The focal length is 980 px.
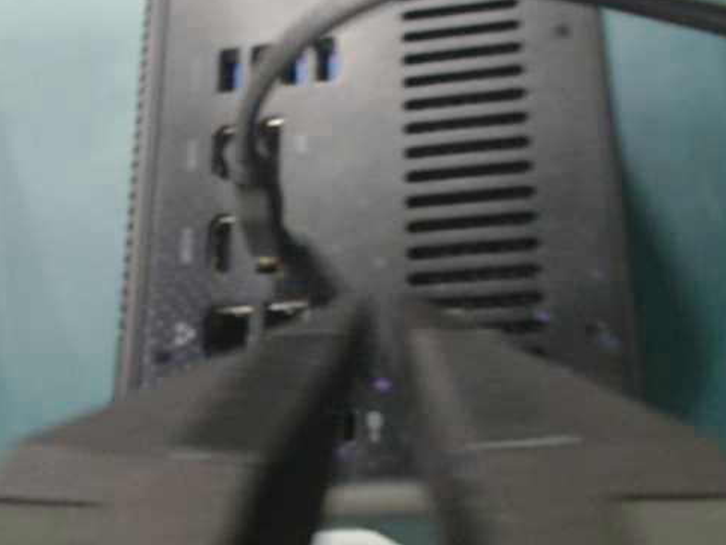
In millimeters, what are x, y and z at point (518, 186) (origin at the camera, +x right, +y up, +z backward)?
(35, 19, -220)

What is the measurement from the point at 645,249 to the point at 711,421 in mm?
74

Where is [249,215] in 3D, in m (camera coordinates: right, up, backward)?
(-0.023, 0.012, -0.201)

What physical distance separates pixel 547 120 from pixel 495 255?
34mm

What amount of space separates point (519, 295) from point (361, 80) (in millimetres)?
67

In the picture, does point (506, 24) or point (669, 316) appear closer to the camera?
point (506, 24)

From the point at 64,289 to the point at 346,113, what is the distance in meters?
0.258

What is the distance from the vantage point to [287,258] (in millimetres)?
225

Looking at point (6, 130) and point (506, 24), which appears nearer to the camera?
point (506, 24)

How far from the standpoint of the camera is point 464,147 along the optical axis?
22.8 centimetres

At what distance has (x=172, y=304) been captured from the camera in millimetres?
227

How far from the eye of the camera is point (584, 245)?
211mm

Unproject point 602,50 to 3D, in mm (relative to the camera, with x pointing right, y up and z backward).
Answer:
(55, 51, -227)

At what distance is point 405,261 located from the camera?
0.218 meters

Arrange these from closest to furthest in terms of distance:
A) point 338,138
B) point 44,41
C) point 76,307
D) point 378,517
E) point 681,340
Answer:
point 378,517 < point 338,138 < point 681,340 < point 76,307 < point 44,41

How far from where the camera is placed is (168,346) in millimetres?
224

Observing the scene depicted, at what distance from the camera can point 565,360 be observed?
8.01 inches

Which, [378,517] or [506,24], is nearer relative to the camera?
[378,517]

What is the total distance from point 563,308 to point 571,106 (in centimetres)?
4.8

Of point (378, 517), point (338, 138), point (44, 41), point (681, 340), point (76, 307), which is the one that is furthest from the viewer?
point (44, 41)

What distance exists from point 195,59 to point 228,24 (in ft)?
0.041

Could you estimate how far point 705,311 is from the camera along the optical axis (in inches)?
15.29

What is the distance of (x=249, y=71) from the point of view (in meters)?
0.246
